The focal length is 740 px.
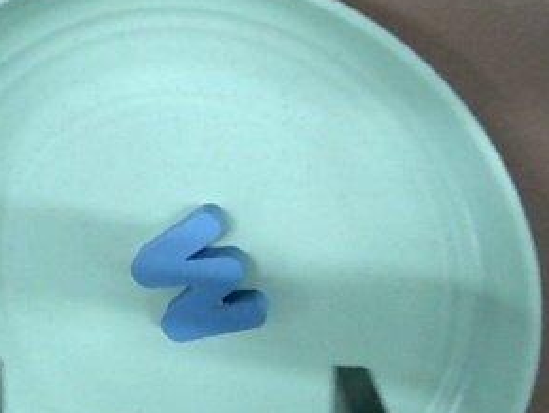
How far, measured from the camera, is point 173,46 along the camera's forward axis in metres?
0.202

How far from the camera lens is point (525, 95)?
20.6 centimetres

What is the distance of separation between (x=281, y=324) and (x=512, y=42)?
0.347 ft

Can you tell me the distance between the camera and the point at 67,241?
226 mm

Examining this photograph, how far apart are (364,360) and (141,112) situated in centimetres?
10.0

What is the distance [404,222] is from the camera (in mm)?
214

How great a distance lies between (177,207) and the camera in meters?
0.220

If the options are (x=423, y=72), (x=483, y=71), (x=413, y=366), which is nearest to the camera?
(x=423, y=72)

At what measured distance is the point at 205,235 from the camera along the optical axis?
0.216 meters

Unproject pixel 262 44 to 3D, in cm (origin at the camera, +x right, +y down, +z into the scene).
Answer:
(-0.3, -4.4, 19.8)

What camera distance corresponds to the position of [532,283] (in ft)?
0.636

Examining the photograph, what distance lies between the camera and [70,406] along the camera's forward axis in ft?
0.804

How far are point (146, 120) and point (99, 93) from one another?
16 millimetres

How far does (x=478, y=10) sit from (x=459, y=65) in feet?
0.051

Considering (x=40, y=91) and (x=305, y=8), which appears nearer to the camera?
(x=305, y=8)

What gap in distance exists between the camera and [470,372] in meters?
0.216

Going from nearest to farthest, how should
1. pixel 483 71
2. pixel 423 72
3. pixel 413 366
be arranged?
pixel 423 72, pixel 483 71, pixel 413 366

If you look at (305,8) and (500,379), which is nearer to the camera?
(305,8)

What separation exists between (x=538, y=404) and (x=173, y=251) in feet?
0.399

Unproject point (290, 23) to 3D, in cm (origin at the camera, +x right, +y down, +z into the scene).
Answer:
(0.4, -4.8, 19.0)

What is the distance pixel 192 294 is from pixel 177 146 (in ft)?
0.145

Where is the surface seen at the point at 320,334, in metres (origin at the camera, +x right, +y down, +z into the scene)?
(0.014, 0.038, 0.229)

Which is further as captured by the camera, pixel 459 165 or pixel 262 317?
pixel 262 317
